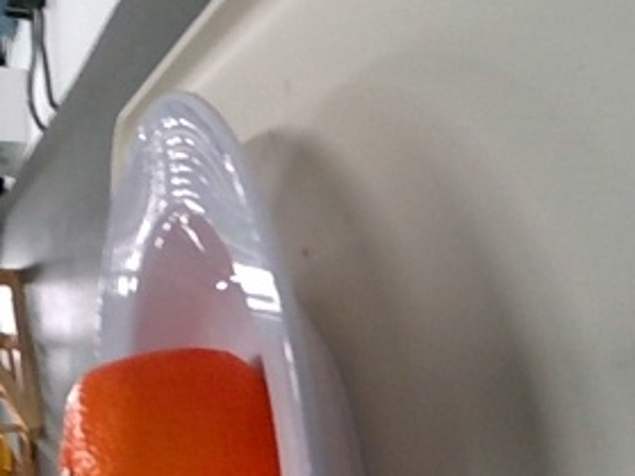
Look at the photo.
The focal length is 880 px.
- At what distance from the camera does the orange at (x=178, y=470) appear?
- 22.1 cm
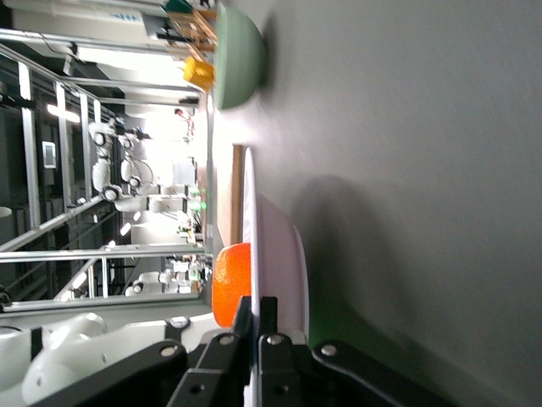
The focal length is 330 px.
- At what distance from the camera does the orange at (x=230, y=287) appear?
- 21.4 cm
